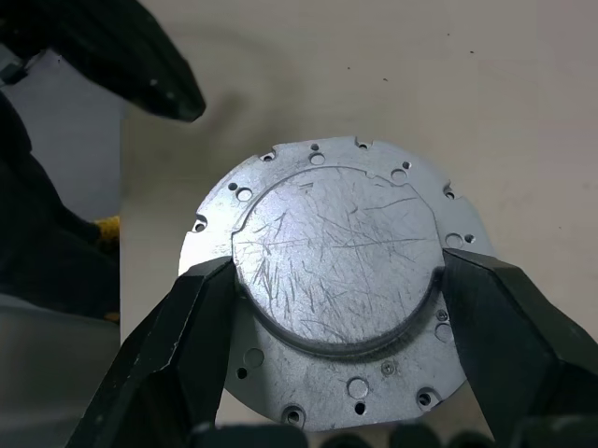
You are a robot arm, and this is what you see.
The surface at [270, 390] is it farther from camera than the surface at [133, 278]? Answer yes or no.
no

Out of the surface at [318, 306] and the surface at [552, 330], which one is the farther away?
surface at [318, 306]

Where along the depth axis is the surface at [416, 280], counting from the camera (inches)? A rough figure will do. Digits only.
4

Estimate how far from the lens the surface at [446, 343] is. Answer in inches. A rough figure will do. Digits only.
4

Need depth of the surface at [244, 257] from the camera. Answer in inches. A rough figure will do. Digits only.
4

